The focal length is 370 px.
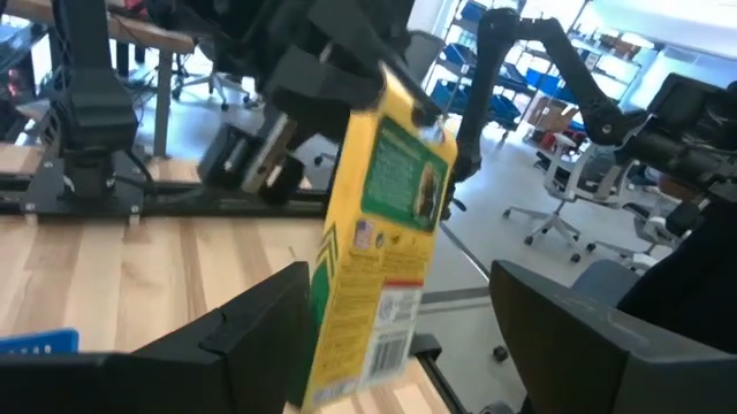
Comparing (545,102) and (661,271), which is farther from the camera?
(545,102)

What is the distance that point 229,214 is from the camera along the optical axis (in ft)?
1.933

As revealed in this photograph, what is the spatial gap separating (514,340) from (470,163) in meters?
0.670

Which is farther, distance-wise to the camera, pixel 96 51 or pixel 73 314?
pixel 96 51

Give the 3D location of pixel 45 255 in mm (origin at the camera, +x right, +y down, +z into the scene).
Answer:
(-371, 52, 421)

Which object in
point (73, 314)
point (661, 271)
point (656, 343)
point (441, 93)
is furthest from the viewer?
point (441, 93)

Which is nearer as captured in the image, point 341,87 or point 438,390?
point 341,87

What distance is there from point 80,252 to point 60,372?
1.697 feet

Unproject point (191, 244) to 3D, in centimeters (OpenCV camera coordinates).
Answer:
(-24.7, 4.7, 51.2)

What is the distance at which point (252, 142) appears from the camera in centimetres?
21.0

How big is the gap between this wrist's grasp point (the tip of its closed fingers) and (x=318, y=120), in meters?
0.115

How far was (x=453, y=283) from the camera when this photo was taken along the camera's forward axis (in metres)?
2.197

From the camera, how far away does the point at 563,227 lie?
322.2cm

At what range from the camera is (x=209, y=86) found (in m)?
3.483

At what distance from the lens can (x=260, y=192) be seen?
0.235 metres

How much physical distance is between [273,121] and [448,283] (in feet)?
6.880

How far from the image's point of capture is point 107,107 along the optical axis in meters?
0.434

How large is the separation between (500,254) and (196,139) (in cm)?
227.0

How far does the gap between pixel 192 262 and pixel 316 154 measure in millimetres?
2606

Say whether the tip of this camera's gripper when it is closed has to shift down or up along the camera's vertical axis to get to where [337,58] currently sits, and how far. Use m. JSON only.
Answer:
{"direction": "up", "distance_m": 0.094}

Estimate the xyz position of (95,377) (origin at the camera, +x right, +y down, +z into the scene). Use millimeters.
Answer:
(-26, 16, 35)

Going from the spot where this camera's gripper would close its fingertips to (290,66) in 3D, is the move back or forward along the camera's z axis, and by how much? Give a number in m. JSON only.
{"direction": "forward", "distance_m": 0.065}

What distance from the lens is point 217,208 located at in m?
0.575

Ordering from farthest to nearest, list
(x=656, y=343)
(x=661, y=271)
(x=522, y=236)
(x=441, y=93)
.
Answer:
(x=441, y=93)
(x=522, y=236)
(x=661, y=271)
(x=656, y=343)

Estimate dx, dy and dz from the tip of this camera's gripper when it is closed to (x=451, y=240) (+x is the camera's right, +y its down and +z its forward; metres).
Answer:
(0.564, 0.196, 2.535)

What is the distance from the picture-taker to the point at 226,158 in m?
0.200

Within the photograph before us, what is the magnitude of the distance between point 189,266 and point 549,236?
3.309 m
